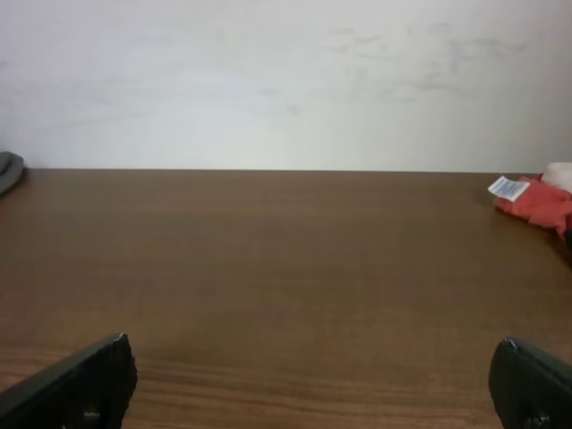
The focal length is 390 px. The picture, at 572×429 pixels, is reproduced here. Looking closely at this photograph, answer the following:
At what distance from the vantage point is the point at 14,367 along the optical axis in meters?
0.32

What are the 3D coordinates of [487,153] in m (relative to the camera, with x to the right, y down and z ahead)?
(0.312, -0.095, 0.575)

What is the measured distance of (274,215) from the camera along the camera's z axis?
51.0cm

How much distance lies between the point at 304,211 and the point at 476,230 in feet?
0.71

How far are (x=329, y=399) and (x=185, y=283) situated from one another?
19.4cm

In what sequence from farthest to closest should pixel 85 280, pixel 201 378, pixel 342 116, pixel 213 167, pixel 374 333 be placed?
pixel 213 167, pixel 342 116, pixel 85 280, pixel 374 333, pixel 201 378

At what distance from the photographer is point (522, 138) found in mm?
556

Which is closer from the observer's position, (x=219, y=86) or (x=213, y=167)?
(x=219, y=86)

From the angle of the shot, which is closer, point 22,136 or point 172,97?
point 172,97

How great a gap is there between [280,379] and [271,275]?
0.411 ft

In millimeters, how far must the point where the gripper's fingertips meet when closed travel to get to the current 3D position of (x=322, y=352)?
231

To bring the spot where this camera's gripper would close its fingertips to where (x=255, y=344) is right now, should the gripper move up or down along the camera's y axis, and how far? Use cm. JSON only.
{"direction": "down", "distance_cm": 7.4}

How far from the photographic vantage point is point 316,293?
37.2 cm

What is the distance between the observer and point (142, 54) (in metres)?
0.58

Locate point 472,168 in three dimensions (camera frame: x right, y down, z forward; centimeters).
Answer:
(29.5, -7.2, 59.0)

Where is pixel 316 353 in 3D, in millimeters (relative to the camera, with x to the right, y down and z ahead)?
(25, 112, 311)

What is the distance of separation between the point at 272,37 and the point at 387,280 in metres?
0.37

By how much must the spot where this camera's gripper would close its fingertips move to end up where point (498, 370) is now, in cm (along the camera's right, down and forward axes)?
(4.5, 0.3, -0.6)

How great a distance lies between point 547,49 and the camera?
19.44 inches

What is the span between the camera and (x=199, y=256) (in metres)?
0.44

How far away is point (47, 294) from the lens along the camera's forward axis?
0.40 meters

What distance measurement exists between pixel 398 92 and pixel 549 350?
1.272 ft

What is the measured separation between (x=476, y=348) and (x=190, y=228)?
34.7 centimetres

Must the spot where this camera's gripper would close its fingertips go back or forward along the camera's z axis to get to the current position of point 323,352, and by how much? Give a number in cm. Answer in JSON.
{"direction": "forward", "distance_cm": 21.6}

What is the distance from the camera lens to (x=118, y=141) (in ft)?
2.14

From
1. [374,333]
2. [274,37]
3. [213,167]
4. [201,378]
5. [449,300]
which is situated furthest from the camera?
[213,167]

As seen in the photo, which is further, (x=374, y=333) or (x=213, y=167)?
(x=213, y=167)
